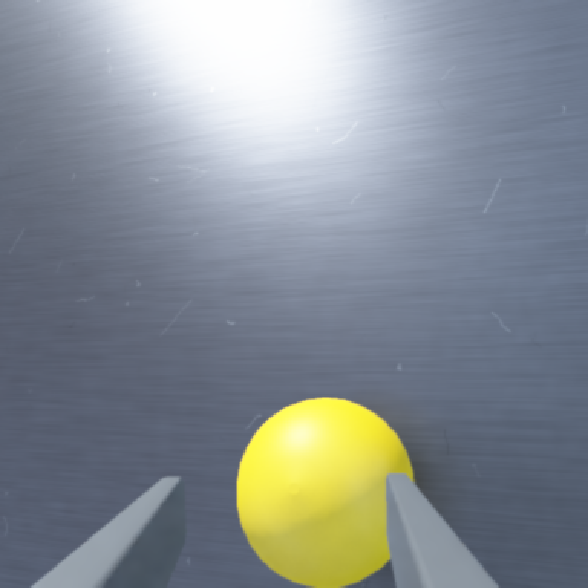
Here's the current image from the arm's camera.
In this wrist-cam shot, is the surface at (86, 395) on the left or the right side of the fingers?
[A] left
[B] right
A
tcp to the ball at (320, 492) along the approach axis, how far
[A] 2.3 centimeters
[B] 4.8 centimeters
B
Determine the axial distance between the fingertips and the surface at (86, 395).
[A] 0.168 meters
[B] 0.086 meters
A
